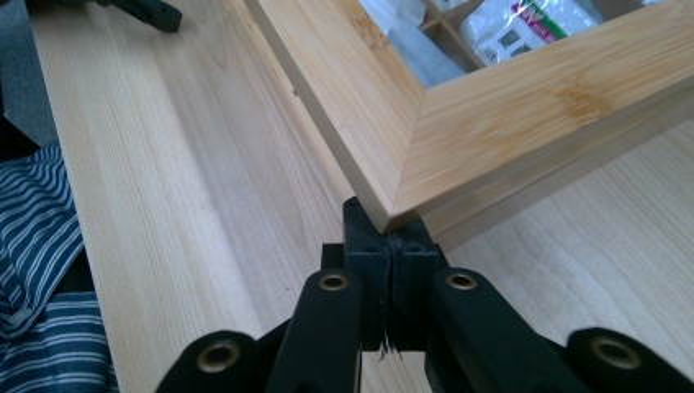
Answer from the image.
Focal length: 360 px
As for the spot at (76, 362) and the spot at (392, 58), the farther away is the spot at (76, 362).
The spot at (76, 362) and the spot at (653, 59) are 32.9cm apart.
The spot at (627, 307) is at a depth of 17.6cm.
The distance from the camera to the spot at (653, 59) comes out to 9.4cm.
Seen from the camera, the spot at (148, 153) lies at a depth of 23.4cm.
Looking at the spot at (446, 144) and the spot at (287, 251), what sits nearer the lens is the spot at (446, 144).
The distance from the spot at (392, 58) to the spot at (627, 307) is 17.8cm.
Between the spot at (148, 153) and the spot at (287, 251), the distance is 11.9cm.
